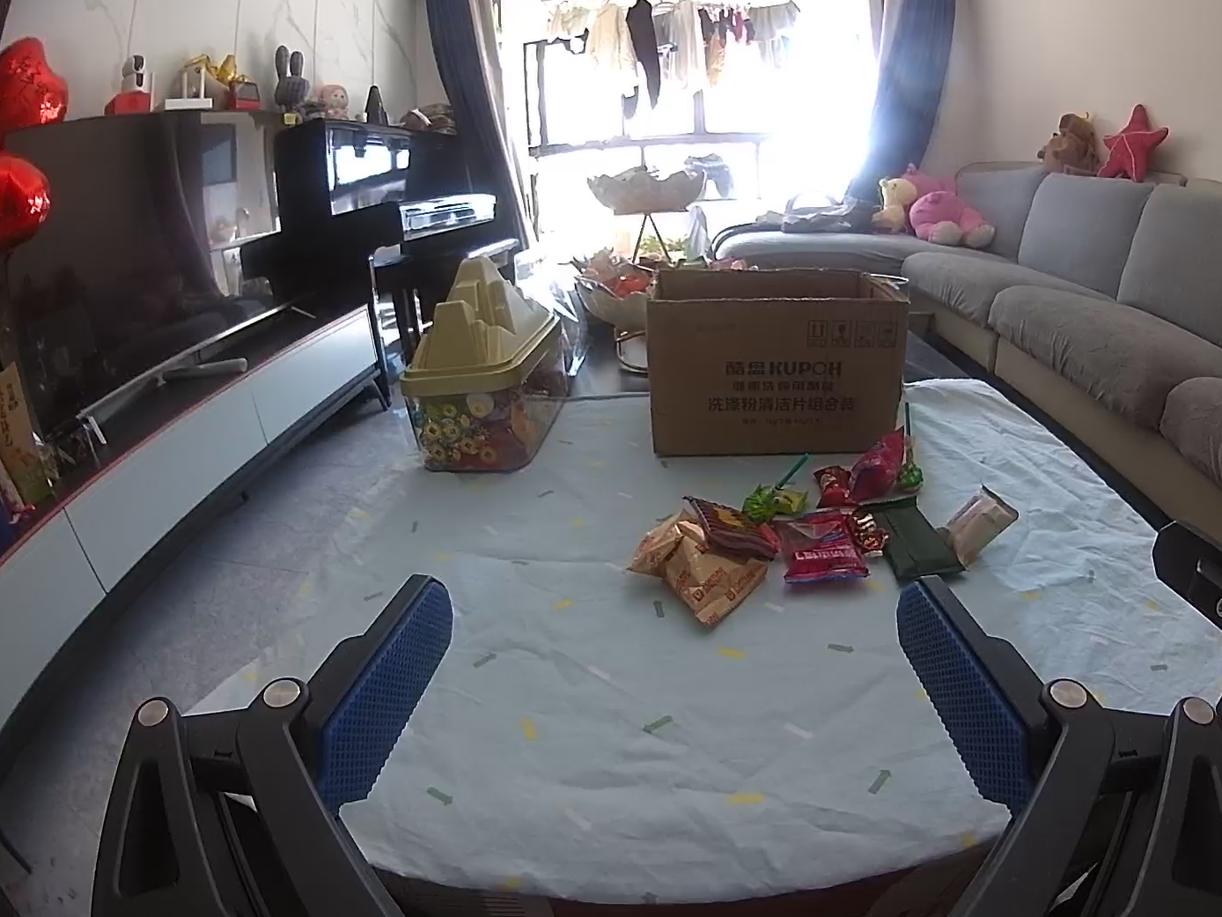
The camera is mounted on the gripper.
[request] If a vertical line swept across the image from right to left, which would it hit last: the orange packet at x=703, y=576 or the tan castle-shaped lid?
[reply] the tan castle-shaped lid
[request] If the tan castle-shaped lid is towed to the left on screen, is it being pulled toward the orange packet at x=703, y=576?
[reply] no
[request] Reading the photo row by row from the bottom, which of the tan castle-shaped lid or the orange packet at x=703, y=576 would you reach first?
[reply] the orange packet
